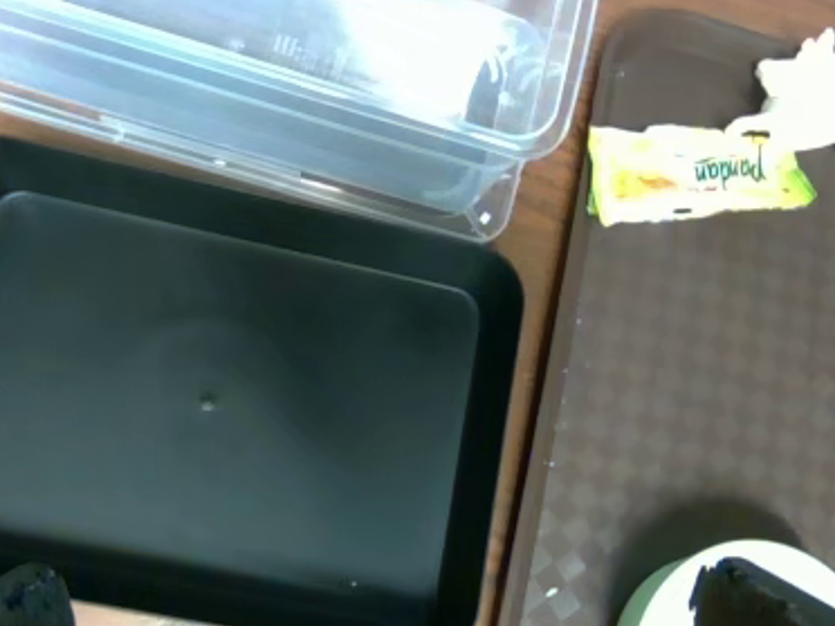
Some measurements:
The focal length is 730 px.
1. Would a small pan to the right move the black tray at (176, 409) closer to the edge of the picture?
Yes
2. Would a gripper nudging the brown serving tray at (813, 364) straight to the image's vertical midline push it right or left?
Left
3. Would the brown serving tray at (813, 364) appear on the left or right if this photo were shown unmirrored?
Right
